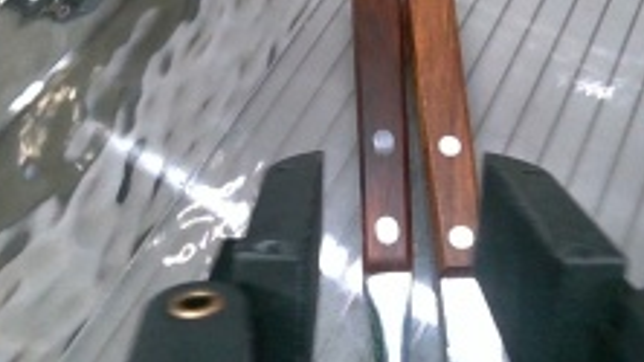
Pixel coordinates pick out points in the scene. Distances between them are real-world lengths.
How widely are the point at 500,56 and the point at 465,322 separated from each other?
0.090m

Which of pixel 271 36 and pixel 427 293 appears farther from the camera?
pixel 271 36

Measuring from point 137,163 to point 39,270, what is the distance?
0.112ft

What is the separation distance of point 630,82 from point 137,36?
0.150 m

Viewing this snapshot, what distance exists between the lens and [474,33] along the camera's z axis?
0.207m

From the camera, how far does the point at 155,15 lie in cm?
13.9

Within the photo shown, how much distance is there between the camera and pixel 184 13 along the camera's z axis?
0.149 m

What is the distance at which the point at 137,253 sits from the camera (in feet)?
0.588

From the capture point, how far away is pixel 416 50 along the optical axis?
0.192 m

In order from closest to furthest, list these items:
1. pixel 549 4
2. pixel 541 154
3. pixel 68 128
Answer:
pixel 68 128
pixel 541 154
pixel 549 4

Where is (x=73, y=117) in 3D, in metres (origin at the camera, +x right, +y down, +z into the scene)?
(-0.051, -0.013, 0.130)

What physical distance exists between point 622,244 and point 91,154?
141 millimetres

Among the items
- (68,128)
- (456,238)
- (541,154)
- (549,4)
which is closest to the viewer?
(68,128)

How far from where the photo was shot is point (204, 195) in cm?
18.7

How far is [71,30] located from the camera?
169mm

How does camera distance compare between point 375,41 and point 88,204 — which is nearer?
point 88,204

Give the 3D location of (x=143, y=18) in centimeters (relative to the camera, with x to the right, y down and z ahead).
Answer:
(-3.9, -3.5, 13.6)

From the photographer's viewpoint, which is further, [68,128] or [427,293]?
[427,293]

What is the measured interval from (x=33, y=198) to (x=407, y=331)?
0.316 ft

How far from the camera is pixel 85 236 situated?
0.153 meters

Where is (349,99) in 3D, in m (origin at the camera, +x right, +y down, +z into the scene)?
(0.009, -0.026, 0.199)

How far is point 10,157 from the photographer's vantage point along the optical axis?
0.388 feet

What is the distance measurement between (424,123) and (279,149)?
4.4 centimetres
